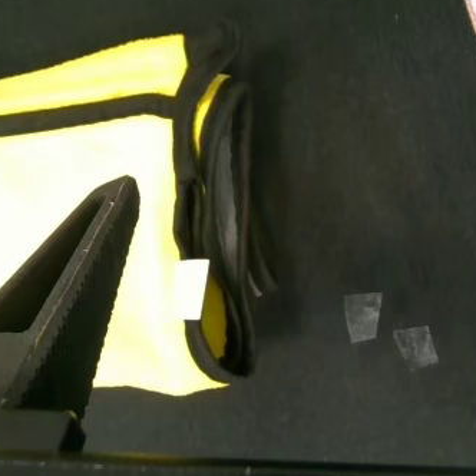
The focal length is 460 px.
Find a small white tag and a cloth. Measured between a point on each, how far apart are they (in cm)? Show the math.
Small white tag: pixel (189, 274), depth: about 18.2 cm
Cloth: pixel (69, 125), depth: about 20.5 cm
Offset in the image plane: about 8.7 cm
Depth offset = 20.5 - 18.2 = 2.3 cm
Straight-line distance = sqrt(offset in the image plane^2 + depth offset^2) = sqrt(8.7^2 + 2.3^2) = 9.0 cm
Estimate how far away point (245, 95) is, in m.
0.205
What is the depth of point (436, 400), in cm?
26.8
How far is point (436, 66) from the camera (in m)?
0.234
